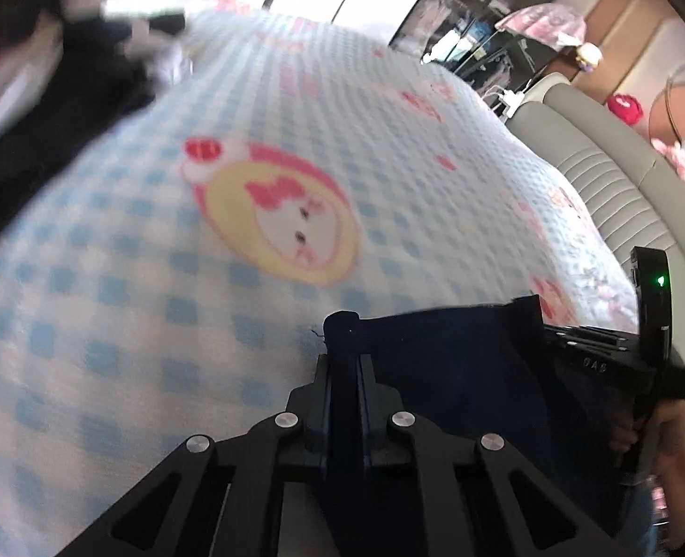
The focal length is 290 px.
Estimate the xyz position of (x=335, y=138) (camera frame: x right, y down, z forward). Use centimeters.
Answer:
(-0.7, -14.6, 27.7)

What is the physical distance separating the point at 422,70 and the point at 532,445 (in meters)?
1.078

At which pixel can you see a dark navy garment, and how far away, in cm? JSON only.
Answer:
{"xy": [447, 367], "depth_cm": 15.6}

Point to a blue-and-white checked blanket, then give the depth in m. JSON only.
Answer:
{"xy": [170, 240], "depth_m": 0.125}

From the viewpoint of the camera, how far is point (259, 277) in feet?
0.452

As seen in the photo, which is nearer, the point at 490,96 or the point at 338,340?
the point at 338,340

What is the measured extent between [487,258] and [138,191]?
30.2 cm

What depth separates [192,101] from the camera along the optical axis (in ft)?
0.703

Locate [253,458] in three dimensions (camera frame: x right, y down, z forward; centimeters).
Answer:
(-2.2, 4.4, 5.9)

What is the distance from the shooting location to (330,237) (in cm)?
18.0

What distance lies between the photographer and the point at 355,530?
3.25 inches

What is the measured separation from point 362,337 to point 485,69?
2300 mm

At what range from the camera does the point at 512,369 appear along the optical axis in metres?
0.181

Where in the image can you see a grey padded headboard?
[630, 188]

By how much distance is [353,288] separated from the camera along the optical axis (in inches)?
6.37

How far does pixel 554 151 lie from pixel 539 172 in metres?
0.460

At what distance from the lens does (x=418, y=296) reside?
7.21 inches

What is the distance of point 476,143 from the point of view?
615 mm

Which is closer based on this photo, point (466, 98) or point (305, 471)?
point (305, 471)

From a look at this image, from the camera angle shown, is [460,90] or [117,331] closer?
[117,331]
